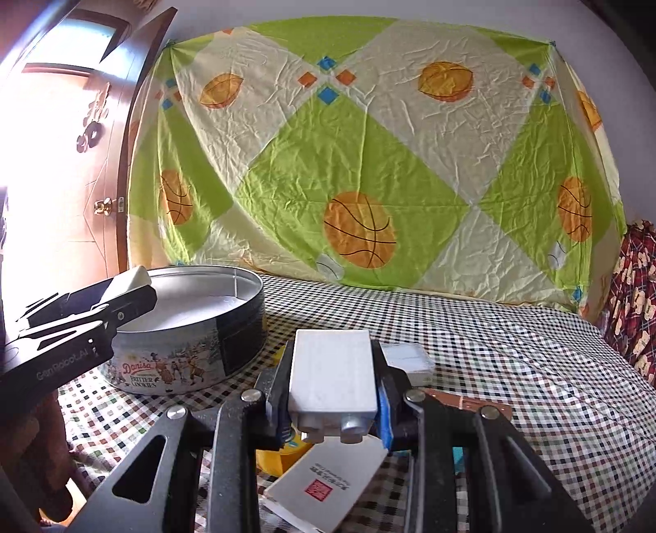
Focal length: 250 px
Prompt: What's the distance from my viewpoint to the white block seen at 333,375? Roughly is fine.
Response: 87 millimeters.

Prompt: What's the camera depth reading for the checked cloth seen at 533,369? Roughly is fine.
Response: 232 millimeters.

Prompt: the depth at the white booklet seen at 328,484? Roughly is fine.
Response: 102 millimeters.

Prompt: Any idea how far the point at 242,287 is from the checked cloth seen at 533,369? Roughly is fine.
Response: 449 millimeters.

Prompt: If I drew a straight line from the white booklet seen at 328,484 to the point at 375,190, how long would it be? Roughly is fine.
Response: 491 millimeters.

Prompt: Give an estimate of the distance between the white block seen at 333,375 and the point at 529,383. Roughly is fine.
Response: 282 millimeters.

Prompt: From this vantage point, how far off is the hanging sheet seen at 369,164? Roughly is fine.
Response: 472 millimeters.

Prompt: In this picture, how far from the camera is the point at 242,287? Roughly is fine.
Response: 394 millimeters.

